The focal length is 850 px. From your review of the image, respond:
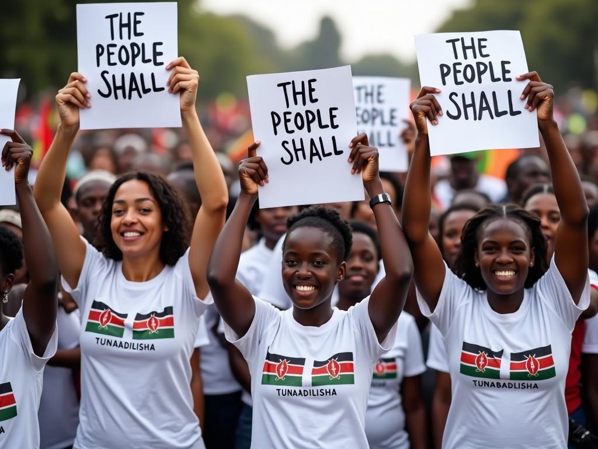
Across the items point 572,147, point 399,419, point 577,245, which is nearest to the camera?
point 577,245

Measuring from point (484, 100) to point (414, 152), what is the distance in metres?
0.45

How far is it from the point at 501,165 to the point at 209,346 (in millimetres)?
6677

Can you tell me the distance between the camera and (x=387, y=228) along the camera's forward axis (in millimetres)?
3922

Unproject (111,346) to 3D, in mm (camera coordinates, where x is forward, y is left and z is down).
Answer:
(4148, 915, 598)

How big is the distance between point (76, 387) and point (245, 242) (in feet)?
5.87

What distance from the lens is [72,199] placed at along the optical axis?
6.69 m

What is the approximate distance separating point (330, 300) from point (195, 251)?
749 mm

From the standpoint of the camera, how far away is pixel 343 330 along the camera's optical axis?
13.2ft

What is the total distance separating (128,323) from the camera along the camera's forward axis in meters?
4.16

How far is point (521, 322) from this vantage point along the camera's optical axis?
159 inches

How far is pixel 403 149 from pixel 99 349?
3.45 m

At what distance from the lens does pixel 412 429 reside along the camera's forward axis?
15.8ft

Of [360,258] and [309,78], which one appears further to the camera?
[360,258]

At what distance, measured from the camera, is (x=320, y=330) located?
400cm

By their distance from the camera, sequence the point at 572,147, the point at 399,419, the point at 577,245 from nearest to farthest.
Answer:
1. the point at 577,245
2. the point at 399,419
3. the point at 572,147

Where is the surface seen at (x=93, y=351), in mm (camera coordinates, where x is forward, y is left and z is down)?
(4172, 1012, 621)

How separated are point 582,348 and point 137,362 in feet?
7.68

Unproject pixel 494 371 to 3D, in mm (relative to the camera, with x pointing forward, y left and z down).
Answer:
(3918, -904, 678)

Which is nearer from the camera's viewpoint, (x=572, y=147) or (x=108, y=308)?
(x=108, y=308)

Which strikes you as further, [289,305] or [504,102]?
[289,305]

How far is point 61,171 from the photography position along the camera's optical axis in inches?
170

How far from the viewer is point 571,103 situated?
102 feet
